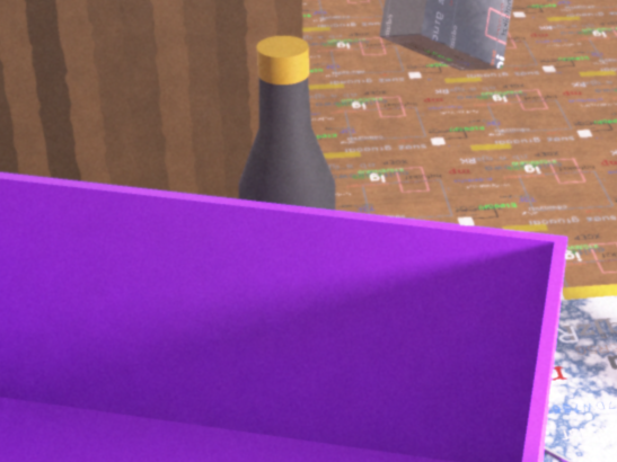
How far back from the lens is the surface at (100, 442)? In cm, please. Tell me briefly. Looks like 80.5 centimeters.
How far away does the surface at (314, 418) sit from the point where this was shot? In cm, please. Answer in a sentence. Its depth is about 79.1 centimeters.
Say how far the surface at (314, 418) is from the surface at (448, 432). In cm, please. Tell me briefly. Straight line: 8.3 centimeters.
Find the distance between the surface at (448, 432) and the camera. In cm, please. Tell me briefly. Maybe 77.1 centimeters.
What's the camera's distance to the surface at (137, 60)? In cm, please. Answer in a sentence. The surface at (137, 60) sits about 225.8 centimeters away.
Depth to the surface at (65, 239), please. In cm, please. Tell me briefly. Close to 76.1 centimeters.
